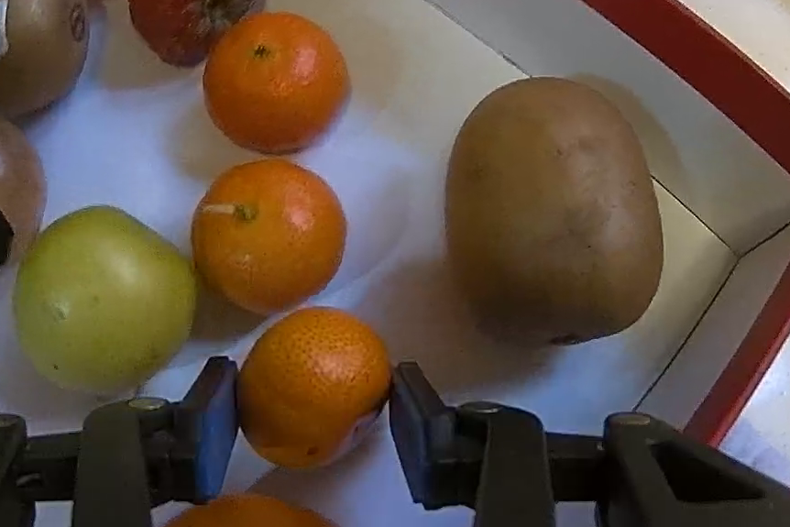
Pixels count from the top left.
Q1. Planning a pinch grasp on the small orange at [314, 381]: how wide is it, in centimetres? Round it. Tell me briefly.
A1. Measured across, the small orange at [314, 381] comes to 3 centimetres.

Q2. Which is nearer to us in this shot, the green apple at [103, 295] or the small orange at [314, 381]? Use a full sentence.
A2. For the green apple at [103, 295] versus the small orange at [314, 381], closer to the camera is the small orange.

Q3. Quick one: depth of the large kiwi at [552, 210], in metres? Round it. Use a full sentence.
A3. The large kiwi at [552, 210] lies at roughly 0.14 metres from the camera.

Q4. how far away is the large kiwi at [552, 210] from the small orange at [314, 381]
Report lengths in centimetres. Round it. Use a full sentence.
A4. In the real scene, the small orange at [314, 381] and the large kiwi at [552, 210] are separated by 6 centimetres, point to point.

